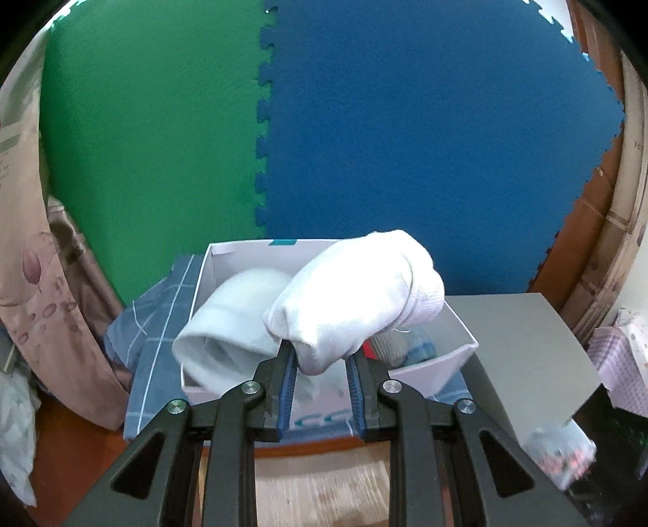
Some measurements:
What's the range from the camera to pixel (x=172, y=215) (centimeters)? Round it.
Maybe 48 cm.
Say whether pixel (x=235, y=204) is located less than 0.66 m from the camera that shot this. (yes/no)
Yes
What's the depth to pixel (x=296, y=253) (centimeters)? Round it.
Estimated at 37 cm.
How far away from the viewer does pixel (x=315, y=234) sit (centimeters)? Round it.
I'd say 56 cm.
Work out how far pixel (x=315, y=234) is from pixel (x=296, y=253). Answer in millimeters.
roughly 194 mm
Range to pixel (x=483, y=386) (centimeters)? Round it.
36 cm or so.
